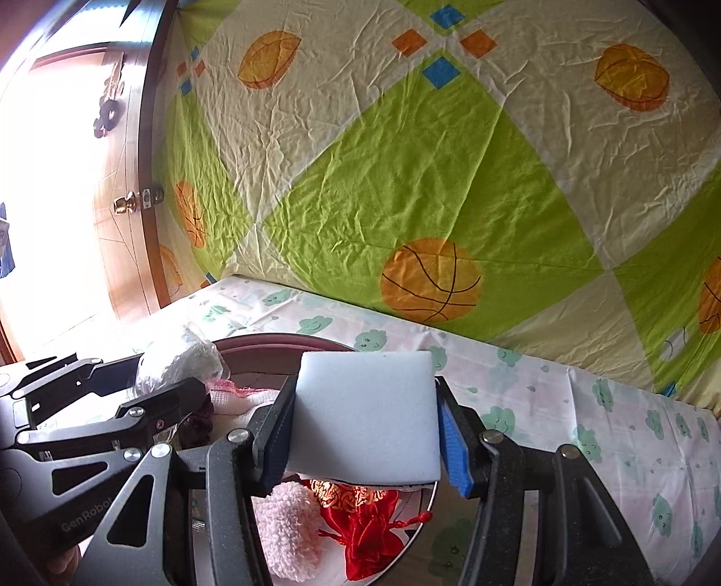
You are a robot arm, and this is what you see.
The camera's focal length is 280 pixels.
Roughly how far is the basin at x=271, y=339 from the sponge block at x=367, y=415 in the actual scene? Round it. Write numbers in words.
Twenty-one centimetres
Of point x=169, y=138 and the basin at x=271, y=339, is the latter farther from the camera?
No
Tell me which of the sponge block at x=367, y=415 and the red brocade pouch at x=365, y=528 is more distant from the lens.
The red brocade pouch
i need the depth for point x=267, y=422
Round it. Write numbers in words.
Eight centimetres
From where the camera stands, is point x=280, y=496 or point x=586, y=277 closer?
Point x=280, y=496
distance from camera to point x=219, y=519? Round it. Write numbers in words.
Four centimetres
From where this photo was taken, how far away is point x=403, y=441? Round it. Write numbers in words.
Nine centimetres
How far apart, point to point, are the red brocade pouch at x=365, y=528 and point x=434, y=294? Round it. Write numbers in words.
Thirty-two centimetres
